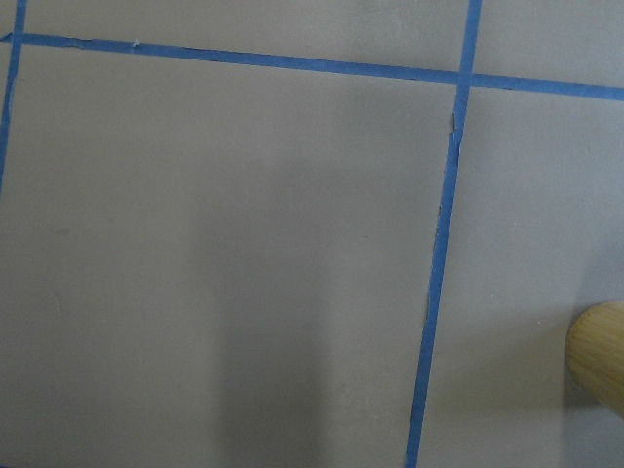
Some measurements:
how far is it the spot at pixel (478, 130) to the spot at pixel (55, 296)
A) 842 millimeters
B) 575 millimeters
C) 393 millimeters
C
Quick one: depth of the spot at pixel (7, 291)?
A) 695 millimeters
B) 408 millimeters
B
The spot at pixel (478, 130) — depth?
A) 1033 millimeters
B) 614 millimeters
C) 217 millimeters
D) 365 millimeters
D
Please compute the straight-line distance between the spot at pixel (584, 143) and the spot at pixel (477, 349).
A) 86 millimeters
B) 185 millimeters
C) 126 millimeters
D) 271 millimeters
B
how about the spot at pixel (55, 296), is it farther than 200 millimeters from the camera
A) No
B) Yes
B
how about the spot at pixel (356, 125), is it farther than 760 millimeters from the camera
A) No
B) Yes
A
